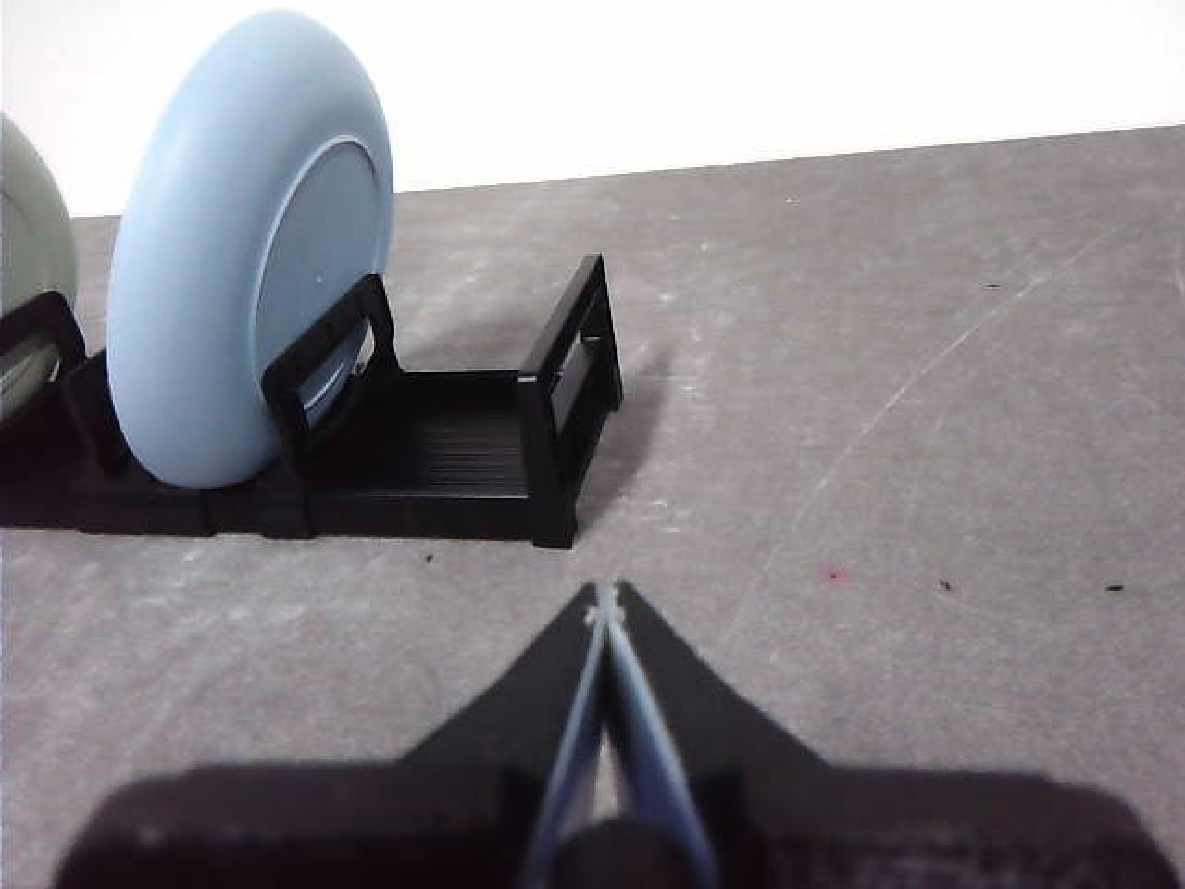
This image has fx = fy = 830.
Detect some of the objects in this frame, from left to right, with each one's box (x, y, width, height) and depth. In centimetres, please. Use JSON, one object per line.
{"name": "black dish rack", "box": [0, 256, 622, 292], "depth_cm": 39.2}
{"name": "light blue plate", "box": [107, 13, 286, 474], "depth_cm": 28.4}

